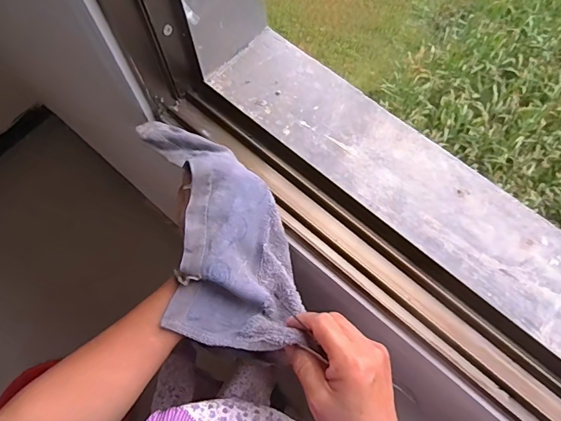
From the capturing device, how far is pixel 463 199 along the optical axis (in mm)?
490

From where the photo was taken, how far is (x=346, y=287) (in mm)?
441

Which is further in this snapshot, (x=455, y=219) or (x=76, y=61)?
(x=76, y=61)

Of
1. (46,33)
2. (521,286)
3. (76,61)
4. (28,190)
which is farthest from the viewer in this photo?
(28,190)

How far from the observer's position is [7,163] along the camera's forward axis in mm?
1614

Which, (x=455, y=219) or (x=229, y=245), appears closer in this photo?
(x=229, y=245)

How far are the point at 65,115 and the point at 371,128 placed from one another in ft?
5.018

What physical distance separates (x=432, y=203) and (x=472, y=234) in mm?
54

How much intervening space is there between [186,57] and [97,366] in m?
0.324

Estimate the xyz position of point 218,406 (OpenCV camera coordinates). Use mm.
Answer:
(-55, 173, 376)

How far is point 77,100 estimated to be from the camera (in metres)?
1.688

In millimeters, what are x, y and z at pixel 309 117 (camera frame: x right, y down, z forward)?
(36, -114, 525)

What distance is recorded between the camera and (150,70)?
0.434 metres

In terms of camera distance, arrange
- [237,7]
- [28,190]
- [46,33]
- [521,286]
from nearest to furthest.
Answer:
[521,286], [237,7], [46,33], [28,190]

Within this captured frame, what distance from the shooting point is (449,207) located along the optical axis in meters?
0.486

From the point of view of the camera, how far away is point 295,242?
0.447 m

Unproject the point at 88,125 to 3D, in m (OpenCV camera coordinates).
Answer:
(-0.808, -0.357, 1.787)

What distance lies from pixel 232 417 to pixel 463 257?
0.937 feet

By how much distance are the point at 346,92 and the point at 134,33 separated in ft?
0.885

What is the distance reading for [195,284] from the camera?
0.409 meters

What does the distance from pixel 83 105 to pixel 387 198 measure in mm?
1594

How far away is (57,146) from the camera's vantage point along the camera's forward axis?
5.714 ft

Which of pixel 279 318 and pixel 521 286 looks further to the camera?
pixel 521 286
